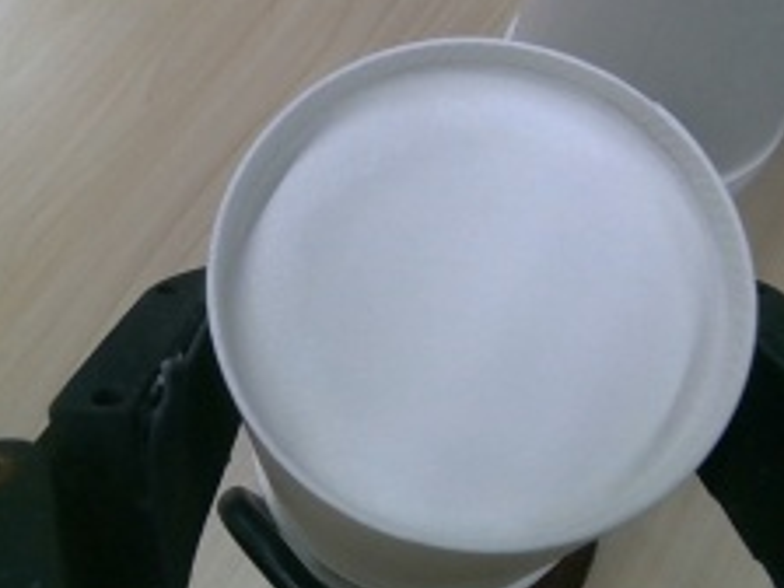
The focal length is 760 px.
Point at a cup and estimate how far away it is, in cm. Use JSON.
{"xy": [481, 309], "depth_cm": 7.8}
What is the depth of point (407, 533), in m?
0.069
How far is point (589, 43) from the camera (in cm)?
15.8
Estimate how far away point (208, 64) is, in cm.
34.2
